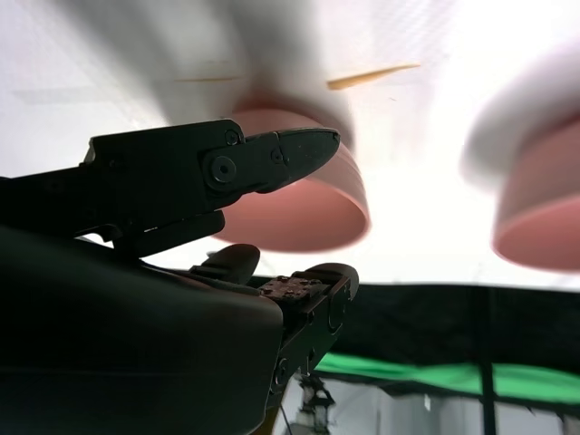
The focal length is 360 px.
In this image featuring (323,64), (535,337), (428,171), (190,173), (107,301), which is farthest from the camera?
(535,337)

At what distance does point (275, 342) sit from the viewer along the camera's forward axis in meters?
0.09

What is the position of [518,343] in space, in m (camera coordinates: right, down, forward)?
(0.462, 0.251, 0.721)

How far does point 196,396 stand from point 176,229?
37mm

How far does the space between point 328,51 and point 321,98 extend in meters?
0.03

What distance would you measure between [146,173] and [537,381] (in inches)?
34.83

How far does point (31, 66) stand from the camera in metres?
0.22

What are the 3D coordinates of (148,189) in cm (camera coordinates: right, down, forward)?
(-3.1, -0.7, 7.7)

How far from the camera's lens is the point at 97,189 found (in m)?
0.07

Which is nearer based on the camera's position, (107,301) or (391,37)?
(107,301)

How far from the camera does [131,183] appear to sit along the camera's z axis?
0.07 metres

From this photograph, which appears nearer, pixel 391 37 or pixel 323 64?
pixel 391 37

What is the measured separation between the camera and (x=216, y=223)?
0.09m

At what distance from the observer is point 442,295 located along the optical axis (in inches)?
33.22

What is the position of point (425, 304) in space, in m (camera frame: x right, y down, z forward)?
(0.317, 0.202, 0.848)

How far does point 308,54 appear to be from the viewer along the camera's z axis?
179 mm

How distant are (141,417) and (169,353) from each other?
0.46 inches

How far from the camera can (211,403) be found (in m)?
0.07

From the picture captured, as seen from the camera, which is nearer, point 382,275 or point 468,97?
point 468,97

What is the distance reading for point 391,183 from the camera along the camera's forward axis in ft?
0.93

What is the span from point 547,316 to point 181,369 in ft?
2.67

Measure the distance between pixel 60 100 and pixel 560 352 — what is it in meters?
0.84

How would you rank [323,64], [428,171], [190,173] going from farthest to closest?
[428,171] > [323,64] > [190,173]
